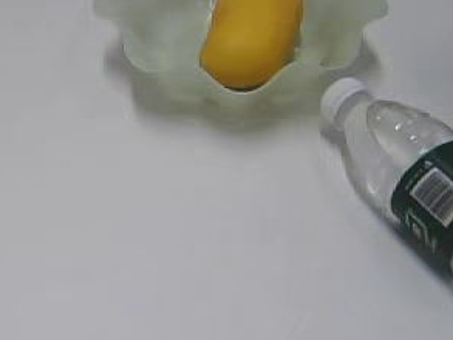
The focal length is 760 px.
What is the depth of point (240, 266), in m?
0.46
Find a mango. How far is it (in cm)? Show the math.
Location: (249, 44)
Edge pixels: (212, 17), (296, 43)
Span in pixels = √((296 − 212)² + (43 − 17)²) = 88 px
Actual span ≈ 6.5 cm
Distance = focal length × actual span ÷ span in pixels = 760 × 6.5 ÷ 88 = 56.1 cm
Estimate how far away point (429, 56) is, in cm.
59.1
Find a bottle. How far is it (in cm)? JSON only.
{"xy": [421, 176], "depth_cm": 43.7}
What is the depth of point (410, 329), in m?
0.43
